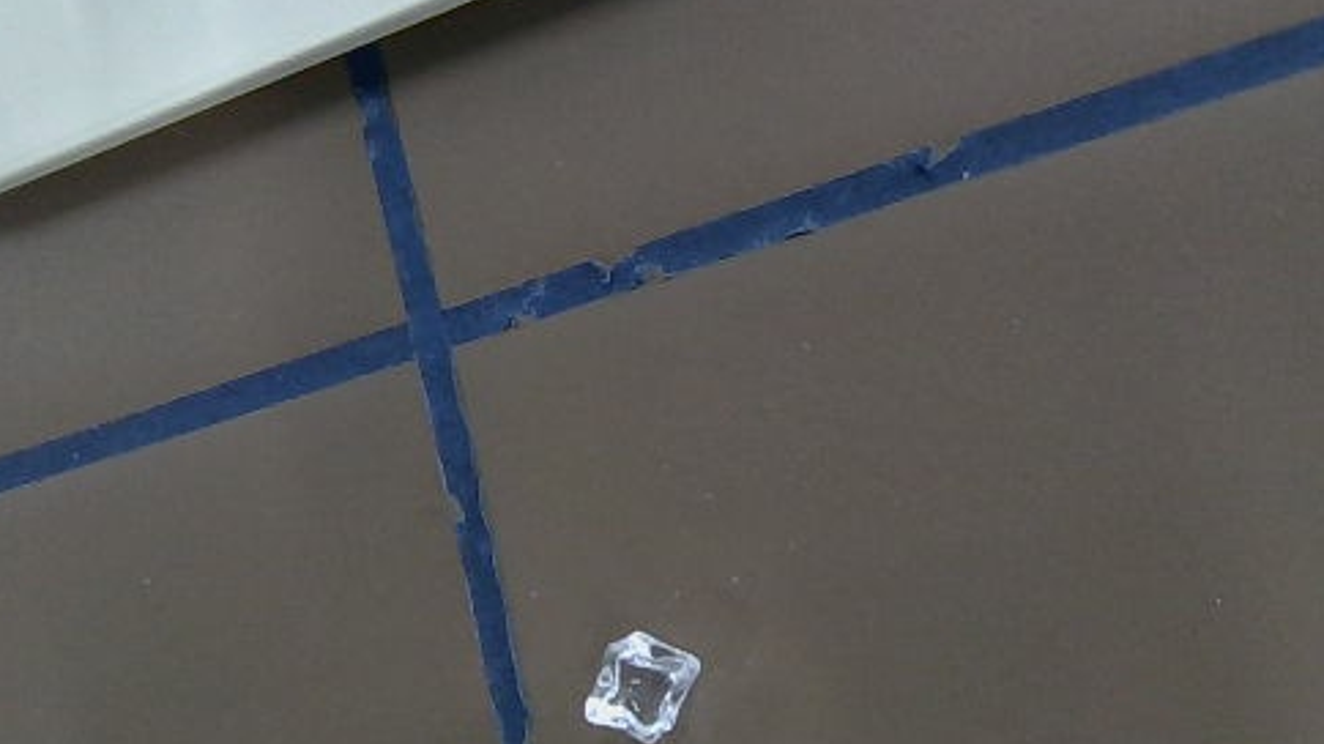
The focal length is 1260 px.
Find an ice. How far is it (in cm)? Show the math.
Location: (644, 687)
Edges: (621, 728), (661, 641)
Size in pixels = sqrt((661 - 621)**2 + (728 - 641)**2) = 96 px
Actual size ~ 2.3 cm
Depth = focal length * actual size / size in pixels = 1260 * 2.3 / 96 = 30.2 cm
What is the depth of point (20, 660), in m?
0.354
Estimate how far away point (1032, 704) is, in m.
0.272
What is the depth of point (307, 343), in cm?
33.0
